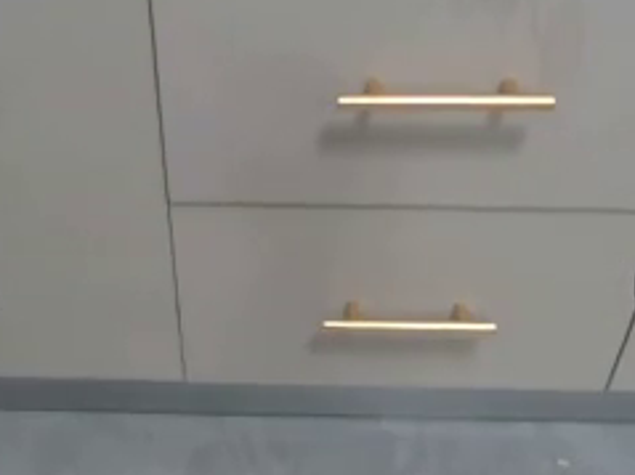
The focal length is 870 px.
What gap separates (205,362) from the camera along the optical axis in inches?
30.69

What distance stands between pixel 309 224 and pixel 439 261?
0.112m

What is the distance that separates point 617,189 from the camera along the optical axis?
2.196ft

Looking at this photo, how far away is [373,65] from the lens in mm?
599

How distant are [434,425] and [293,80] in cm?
43.9

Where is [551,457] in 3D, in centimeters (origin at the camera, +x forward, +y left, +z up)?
(87.5, -22.9, -22.0)

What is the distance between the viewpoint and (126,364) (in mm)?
778

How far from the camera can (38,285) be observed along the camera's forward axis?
717mm

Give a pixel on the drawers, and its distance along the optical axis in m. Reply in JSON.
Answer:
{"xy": [455, 65], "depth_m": 0.601}

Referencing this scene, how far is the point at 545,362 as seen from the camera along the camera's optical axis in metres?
0.788

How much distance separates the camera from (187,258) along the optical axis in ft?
2.303

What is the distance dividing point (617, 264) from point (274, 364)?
11.84 inches

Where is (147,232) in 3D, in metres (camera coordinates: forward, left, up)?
(0.683, 0.137, 0.004)

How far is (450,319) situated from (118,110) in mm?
329

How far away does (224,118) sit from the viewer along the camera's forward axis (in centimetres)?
62.1
